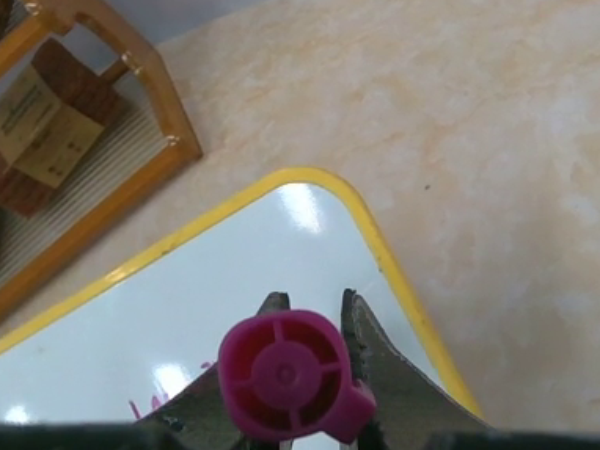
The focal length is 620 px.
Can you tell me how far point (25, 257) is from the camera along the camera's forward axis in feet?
1.943

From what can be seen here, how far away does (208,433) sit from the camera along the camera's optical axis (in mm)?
73

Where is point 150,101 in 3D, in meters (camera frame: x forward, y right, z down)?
(0.553, -0.132, -0.110)

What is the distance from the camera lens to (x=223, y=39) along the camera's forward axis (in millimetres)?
602

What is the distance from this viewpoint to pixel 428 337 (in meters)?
0.202

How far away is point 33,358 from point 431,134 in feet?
0.926

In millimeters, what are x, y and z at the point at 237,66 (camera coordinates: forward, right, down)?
(570, -56, -146)

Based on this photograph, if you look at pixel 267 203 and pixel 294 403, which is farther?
pixel 267 203

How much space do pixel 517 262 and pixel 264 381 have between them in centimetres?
29.9

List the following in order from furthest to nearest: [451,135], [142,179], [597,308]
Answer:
[142,179]
[451,135]
[597,308]

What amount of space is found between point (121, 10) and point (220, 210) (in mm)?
508

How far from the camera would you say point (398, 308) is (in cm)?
20.3

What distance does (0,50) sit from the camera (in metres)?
0.459

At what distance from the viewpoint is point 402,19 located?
483 millimetres

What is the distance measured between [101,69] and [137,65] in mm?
104

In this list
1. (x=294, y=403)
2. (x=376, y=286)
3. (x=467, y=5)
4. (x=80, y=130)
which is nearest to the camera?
(x=294, y=403)

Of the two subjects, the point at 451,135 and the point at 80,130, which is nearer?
the point at 451,135

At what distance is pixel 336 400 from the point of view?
3.03 inches

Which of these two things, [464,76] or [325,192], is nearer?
[325,192]

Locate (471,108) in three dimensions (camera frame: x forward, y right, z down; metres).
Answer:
(0.410, 0.117, -0.079)

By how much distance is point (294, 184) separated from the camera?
21.2 cm

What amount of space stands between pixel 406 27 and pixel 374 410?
1.452 ft

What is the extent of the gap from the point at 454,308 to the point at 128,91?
0.420 meters
